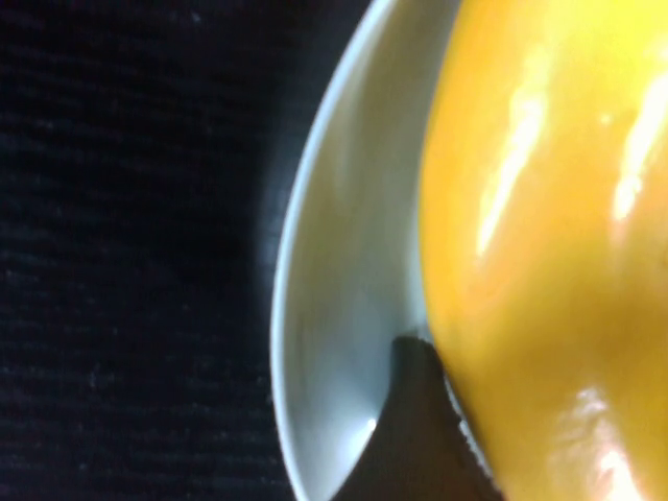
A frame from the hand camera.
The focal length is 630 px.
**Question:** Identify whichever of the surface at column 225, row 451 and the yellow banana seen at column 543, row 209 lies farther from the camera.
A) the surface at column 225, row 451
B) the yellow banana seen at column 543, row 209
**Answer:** A

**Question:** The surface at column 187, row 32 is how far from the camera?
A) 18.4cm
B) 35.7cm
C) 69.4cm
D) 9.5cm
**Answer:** D

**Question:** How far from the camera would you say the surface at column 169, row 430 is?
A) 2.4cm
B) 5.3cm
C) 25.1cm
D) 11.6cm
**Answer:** D

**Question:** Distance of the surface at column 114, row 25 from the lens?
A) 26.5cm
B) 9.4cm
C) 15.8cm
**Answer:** B

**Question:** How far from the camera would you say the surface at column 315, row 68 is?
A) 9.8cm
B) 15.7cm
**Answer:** A

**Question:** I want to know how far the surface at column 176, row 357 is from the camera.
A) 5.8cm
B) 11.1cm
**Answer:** B

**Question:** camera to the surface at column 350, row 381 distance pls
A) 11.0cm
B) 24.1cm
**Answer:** A

